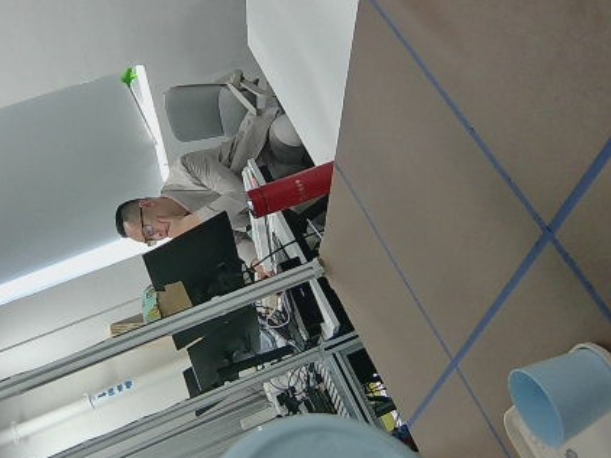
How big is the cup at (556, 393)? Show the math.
Physical size ~ 10.1 cm
Opposite edges: (521, 418), (604, 361)
Size in pixels = sqrt((604 - 521)**2 + (418 - 361)**2) = 101 px
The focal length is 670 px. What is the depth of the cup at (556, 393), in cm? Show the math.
Depth = focal length * physical size / size in pixels = 670 * 10.1 / 101 = 67.0 cm
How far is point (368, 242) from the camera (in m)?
1.18
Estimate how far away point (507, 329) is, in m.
0.82
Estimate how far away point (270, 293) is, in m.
1.49
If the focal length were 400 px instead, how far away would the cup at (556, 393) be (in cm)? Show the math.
Depth = focal length * physical size / size in pixels = 400 * 10.1 / 101 = 40.0 cm
